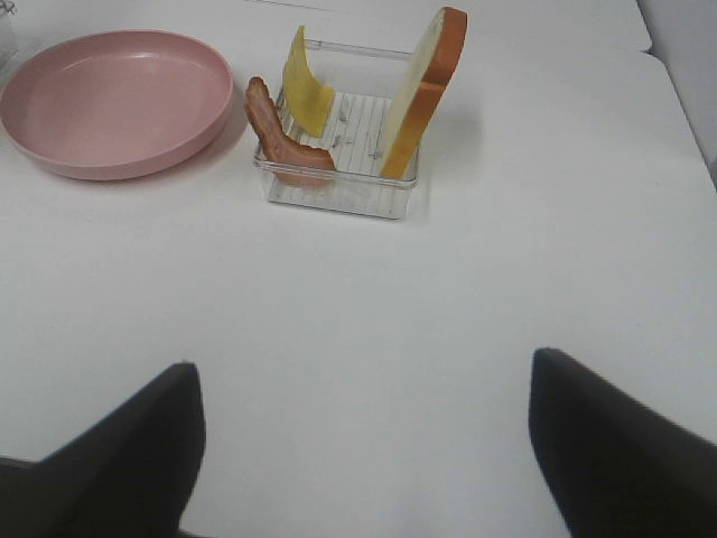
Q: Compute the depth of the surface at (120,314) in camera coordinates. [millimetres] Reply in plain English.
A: Measured from the camera, the surface at (120,314) is 401 mm away.
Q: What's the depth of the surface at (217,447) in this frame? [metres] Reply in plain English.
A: The surface at (217,447) sits 0.345 m from the camera.
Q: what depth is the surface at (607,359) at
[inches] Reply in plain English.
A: The estimated depth of the surface at (607,359) from the camera is 15.8 in.
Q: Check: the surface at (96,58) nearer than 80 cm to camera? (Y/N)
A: Y
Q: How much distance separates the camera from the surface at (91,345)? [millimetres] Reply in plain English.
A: Relative to the camera, the surface at (91,345) sits at a depth of 384 mm.
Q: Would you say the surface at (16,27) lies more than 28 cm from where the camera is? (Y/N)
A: Y
